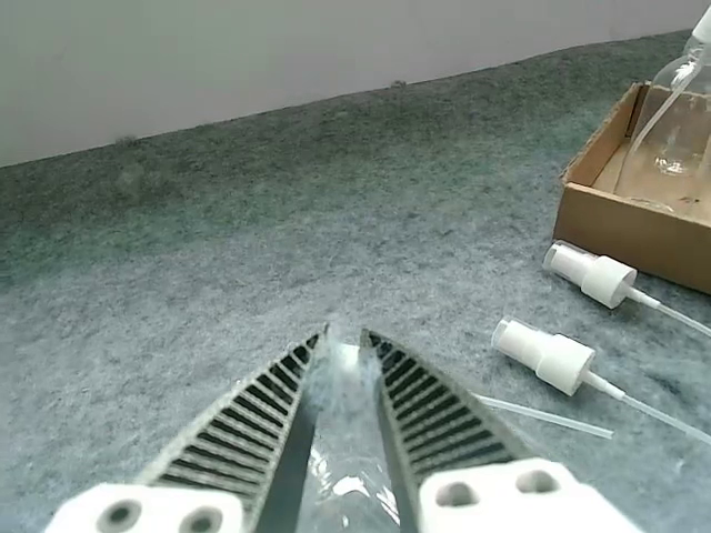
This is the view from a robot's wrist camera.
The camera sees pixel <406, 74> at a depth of 18.0 inches.
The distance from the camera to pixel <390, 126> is 16.1 inches.
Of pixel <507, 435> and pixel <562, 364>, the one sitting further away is pixel <562, 364>.
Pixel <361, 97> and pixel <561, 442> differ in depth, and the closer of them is pixel <561, 442>.
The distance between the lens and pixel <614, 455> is 8.0 inches.
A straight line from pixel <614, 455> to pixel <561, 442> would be 0.8 inches long.
